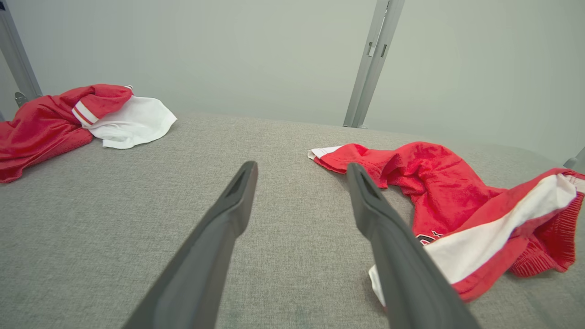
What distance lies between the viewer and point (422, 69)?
676 millimetres

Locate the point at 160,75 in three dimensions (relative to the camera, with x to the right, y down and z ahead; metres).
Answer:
(-0.392, -0.239, 0.645)

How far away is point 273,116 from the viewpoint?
0.732m

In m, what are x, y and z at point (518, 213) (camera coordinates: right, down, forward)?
(0.202, 0.051, 0.191)

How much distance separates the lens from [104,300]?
0.149m

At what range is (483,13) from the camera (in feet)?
1.945

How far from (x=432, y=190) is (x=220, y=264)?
0.252 m

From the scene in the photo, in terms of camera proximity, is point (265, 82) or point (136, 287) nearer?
point (136, 287)

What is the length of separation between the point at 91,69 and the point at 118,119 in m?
0.499

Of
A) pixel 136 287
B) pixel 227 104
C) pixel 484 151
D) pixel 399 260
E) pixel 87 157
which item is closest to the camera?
pixel 399 260

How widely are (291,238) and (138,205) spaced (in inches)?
6.08

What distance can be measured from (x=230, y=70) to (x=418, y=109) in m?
0.624

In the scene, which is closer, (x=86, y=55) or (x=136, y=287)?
(x=136, y=287)

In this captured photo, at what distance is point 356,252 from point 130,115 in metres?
0.359

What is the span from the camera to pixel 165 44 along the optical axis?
60.0 centimetres

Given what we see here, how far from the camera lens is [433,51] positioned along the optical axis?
25.48 inches

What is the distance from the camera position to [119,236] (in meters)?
0.187

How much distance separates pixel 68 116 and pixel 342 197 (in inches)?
14.76

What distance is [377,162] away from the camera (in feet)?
0.822

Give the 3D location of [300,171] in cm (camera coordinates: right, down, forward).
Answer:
(1.0, 2.0, 29.0)

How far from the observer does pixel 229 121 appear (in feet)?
1.312

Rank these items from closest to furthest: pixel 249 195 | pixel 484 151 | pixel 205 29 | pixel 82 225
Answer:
pixel 249 195 < pixel 82 225 < pixel 484 151 < pixel 205 29

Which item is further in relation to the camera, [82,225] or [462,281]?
[82,225]
